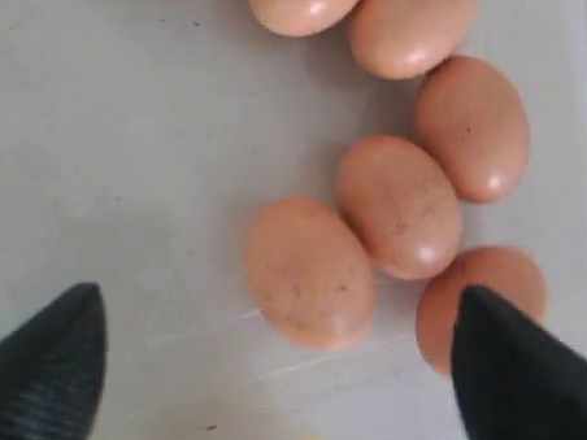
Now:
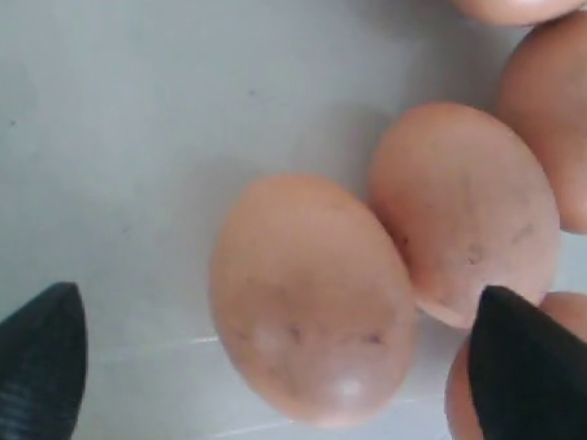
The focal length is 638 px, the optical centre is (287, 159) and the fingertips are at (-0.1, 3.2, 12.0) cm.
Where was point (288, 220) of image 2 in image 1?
[283, 227]
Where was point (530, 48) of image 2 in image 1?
[426, 87]
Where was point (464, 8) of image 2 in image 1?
[373, 73]
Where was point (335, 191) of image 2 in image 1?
[310, 206]
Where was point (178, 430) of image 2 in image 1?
[244, 374]
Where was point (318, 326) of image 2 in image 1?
[309, 286]
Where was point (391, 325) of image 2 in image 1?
[352, 277]
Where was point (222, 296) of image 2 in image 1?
[253, 279]
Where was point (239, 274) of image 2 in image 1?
[260, 264]
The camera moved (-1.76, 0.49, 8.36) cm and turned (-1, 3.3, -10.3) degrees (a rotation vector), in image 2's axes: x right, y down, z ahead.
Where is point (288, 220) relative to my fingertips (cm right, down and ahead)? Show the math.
Same point in image 1: (283, 227)
Lens distortion: small
With the camera's turn undone = (283, 227) rotated by (1, -3.3, 10.3) degrees = (235, 211)
Disparity in x = 235 - 288 = -53 px
Pixels from centre = 235 - 287 = -52 px
Depth = (focal length · move right - pixels from centre · move ahead) / disparity = (638 · (-1.76) - (-52) · 8.36) / (-53) = (-1122.88 - (-434.72)) / (-53) = -688.16 / (-53) = 13.0 cm
Right of the camera = (x - centre x) · depth / focal length = (288 - 287) · 13.0 / 638 = 0.0 cm
Down from the camera = (y - centre y) · depth / focal length = (220 - 159) · 13.0 / 638 = 1.2 cm
Offset = (right, down, depth) - fingertips = (0.0, 1.2, 13.0) - (-0.1, 3.2, 12.0) = (0.1, -2.0, 1.0) cm
Would closing now pinch that exact spot? no
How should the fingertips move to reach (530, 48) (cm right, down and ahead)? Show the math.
Same point in image 1: (426, 87)
Lens distortion: small
With the camera's turn undone = (426, 87) rotated by (1, -3.3, 10.3) degrees = (400, 99)
Disparity in x = 400 - 530 = -130 px
Pixels from centre = 400 - 287 = 113 px
Depth = (focal length · move right - pixels from centre · move ahead) / disparity = (638 · (-1.76) - 113 · 8.36) / (-130) = (-1122.88 - 944.68) / (-130) = -2067.56 / (-130) = 15.9 cm
Right of the camera = (x - centre x) · depth / focal length = (530 - 287) · 15.9 / 638 = 6.1 cm
Down from the camera = (y - centre y) · depth / focal length = (48 - 159) · 15.9 / 638 = -2.8 cm
Offset = (right, down, depth) - fingertips = (6.1, -2.8, 15.9) - (-0.1, 3.2, 12.0) = (6.2, -6.0, 3.9) cm
Would closing now pinch that exact spot? no
